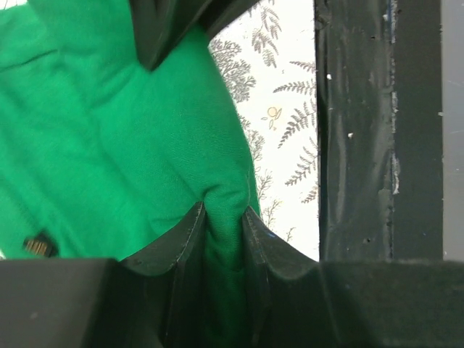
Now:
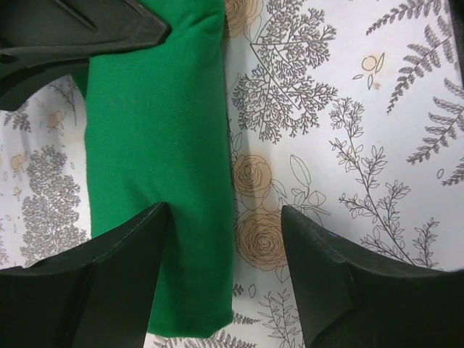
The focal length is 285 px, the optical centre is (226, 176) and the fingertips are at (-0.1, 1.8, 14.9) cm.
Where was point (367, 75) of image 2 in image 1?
[270, 119]
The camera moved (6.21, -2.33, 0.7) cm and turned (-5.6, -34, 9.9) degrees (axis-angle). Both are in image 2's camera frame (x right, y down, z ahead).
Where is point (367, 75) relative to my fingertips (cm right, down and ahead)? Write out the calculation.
Match in image 1: (270, 119)
Lens distortion: small
Without the rotation = (270, 119) rotated by (5.6, 34, -9.9) degrees = (474, 36)
Disparity in x = 474 - 367 = 107 px
Pixels from centre = 474 - 226 = 248 px
Depth = (focal length * move right - pixels from centre * move ahead) / disparity = (285 * 6.21 - 248 * 0.7) / 107 = (1769.85 - 173.6) / 107 = 1596.25 / 107 = 14.9 cm
Right of the camera = (x - centre x) * depth / focal length = (367 - 226) * 14.9 / 285 = 7.4 cm
Down from the camera = (y - centre y) * depth / focal length = (75 - 176) * 14.9 / 285 = -5.3 cm
Offset = (right, down, depth) - fingertips = (7.4, -5.3, 14.9) - (-0.1, 1.8, 14.9) = (7.5, -7.1, 0.0) cm
Between the fingers? no
